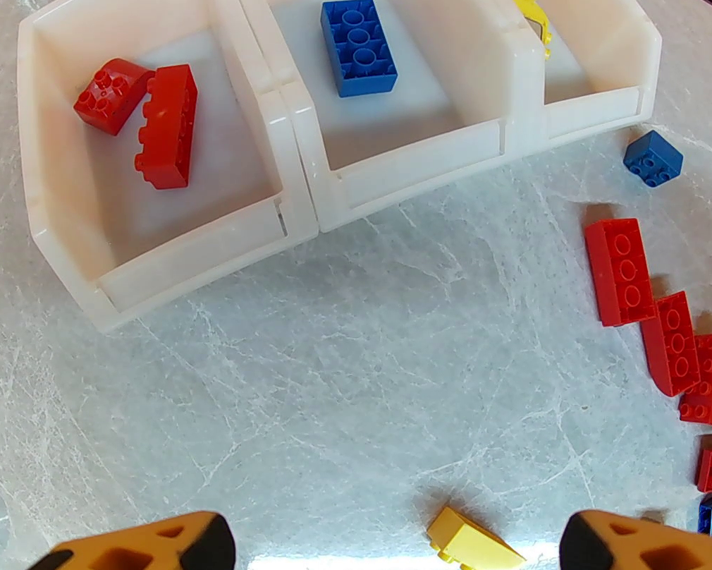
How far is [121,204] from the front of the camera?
0.243 m

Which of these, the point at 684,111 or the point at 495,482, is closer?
the point at 495,482

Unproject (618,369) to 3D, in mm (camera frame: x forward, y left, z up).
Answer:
(264, -167, -53)

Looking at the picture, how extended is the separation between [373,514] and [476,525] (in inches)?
2.36

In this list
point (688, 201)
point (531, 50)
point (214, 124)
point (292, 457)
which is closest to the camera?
point (531, 50)

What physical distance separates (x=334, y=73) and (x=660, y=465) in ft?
1.100

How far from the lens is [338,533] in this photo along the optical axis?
23.1cm

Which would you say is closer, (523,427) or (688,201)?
(523,427)

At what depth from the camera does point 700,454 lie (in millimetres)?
263

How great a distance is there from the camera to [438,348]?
0.830 feet

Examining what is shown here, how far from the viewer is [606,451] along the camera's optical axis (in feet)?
0.837

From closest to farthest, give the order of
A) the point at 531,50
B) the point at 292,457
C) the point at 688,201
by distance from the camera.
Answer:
the point at 531,50, the point at 292,457, the point at 688,201

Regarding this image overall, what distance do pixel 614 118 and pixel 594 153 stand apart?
0.115 ft

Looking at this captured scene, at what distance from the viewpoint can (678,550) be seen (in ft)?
0.198

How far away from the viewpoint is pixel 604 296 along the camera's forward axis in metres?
0.256

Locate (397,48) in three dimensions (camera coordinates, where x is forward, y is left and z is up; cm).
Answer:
(27.7, -2.5, 15.3)

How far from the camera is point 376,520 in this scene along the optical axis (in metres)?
0.235

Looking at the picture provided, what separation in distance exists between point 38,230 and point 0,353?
12.2 cm

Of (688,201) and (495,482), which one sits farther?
(688,201)

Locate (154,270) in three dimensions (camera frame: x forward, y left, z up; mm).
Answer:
(200, 92, 7)

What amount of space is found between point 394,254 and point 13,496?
286 millimetres

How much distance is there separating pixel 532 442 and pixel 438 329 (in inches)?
3.48

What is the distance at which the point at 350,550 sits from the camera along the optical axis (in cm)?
23.0
